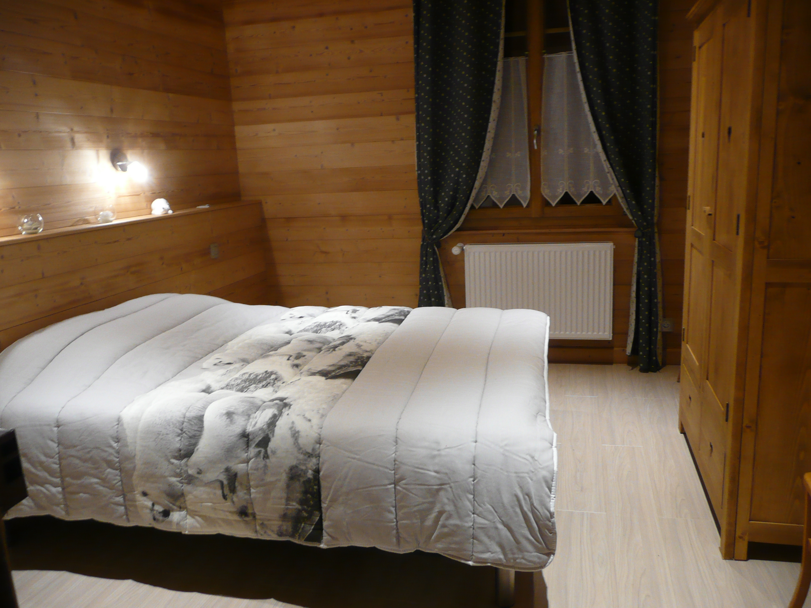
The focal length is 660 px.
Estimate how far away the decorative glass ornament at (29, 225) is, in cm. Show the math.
Opposite edges: (18, 226), (43, 226)
Physical size ~ 11.0 cm
Size in the image = 43 - 18 = 25 px
Depth = focal length * physical size / size in the image = 660 * 11.0 / 25 = 290.4 cm
